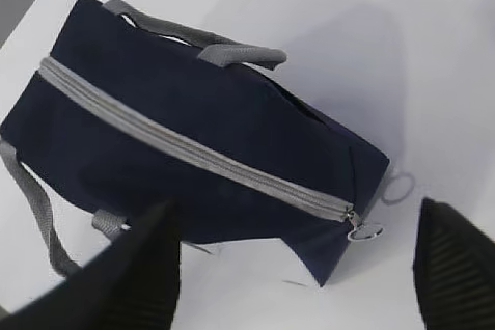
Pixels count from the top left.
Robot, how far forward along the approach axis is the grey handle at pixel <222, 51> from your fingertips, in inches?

8.1 inches.

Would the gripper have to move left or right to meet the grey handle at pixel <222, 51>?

Left.

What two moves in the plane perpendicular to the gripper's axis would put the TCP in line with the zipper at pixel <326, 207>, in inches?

0.9 inches to the right, 4.4 inches down.

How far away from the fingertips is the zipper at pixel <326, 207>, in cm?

21.8 centimeters.

